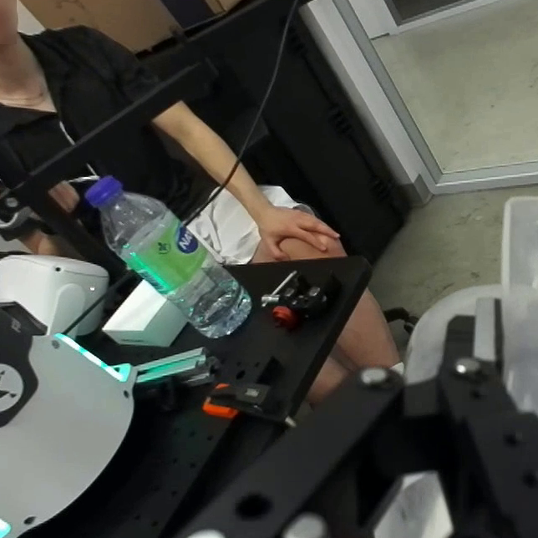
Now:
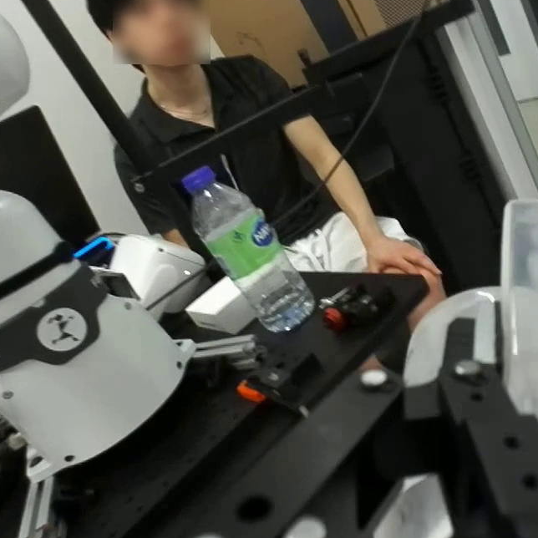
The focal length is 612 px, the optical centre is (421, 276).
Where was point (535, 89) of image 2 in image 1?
[381, 28]
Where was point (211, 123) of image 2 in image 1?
[52, 107]
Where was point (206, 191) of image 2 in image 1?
[117, 204]
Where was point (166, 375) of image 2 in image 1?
[118, 409]
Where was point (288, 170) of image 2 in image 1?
[152, 149]
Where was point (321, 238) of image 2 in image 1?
[204, 217]
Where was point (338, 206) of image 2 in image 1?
[215, 181]
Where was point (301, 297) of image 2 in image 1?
[237, 298]
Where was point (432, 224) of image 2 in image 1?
[312, 184]
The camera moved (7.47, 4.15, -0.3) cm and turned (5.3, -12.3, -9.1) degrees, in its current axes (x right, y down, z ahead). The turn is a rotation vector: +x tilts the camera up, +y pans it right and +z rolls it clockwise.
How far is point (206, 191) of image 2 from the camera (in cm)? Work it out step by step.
In image 1: (117, 204)
Lens distortion: small
Without the rotation = (117, 204) rotated by (-5.3, 12.3, 9.1) degrees = (278, 231)
Shift in x = 278 - 206 = 72 px
Pixels from centre = 278 - 421 = -143 px
Depth = (focal length * move right - pixels from centre * move ahead) / shift = (612 * 7.47 - (-143) * (-0.3)) / 72 = (4571.64 - 42.9) / 72 = 4528.74 / 72 = 62.9 cm
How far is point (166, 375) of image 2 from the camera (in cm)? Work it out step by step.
In image 1: (118, 409)
Lens distortion: small
Without the rotation = (118, 409) rotated by (-5.3, 12.3, 9.1) degrees = (243, 419)
Shift in x = 243 - 166 = 77 px
Pixels from centre = 243 - 421 = -178 px
Depth = (focal length * move right - pixels from centre * move ahead) / shift = (612 * 7.47 - (-178) * (-0.3)) / 77 = (4571.64 - 53.4) / 77 = 4518.24 / 77 = 58.7 cm
